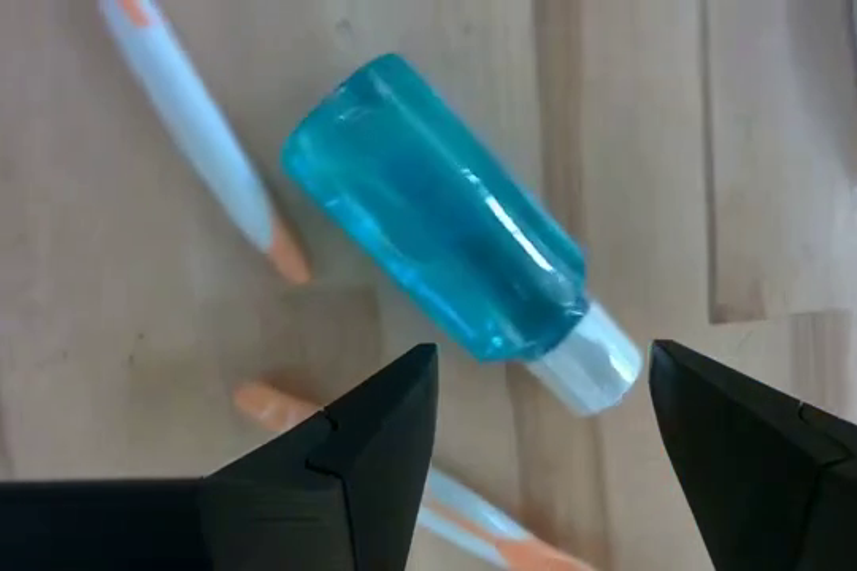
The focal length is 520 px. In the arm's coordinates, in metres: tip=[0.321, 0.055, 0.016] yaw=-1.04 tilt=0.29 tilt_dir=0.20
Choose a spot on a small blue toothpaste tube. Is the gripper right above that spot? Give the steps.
Small blue toothpaste tube: at (446, 238)
Where the gripper would land: (549, 360)
Offset right in the image ≈ -0.023 m
Offset up in the image ≈ 0.026 m
Image right, in the arm's axes = (cos(yaw), sin(yaw)) = (cos(-1.04), sin(-1.04)) = (0.506, -0.862)
Image up, in the arm's axes = (-sin(yaw), cos(yaw)) = (0.862, 0.506)
Move = offset right × image right + offset up × image up = -0.023 × (0.506, -0.862) + 0.026 × (0.862, 0.506) = (0.011, 0.033) m
Target = tip + move = (0.321, 0.055) + (0.011, 0.033) = (0.332, 0.088) m
Distance to move = √(0.011² + 0.033²) = 0.035 m
Lined up (within 0.02 m)? 0.035 ≥ 0.02, so no
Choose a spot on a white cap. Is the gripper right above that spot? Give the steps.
White cap: at (591, 364)
Where the gripper would land: (549, 360)
Offset right in the image ≈ 0.010 m
Offset up in the image ≈ -0.001 m
Image right, in the arm's axes = (cos(yaw), sin(yaw)) = (cos(-1.04), sin(-1.04)) = (0.506, -0.862)
Image up, in the arm's axes = (-sin(yaw), cos(yaw)) = (0.862, 0.506)
Move = offset right × image right + offset up × image up = 0.010 × (0.506, -0.862) + (-0.001) × (0.862, 0.506) = (0.004, -0.009) m
Target = tip + move = (0.321, 0.055) + (0.004, -0.009) = (0.325, 0.046) m
Distance to move = √(0.004² + (-0.009)²) = 0.010 m
Lined up (within 0.02 m)? 0.010 < 0.02, so yes
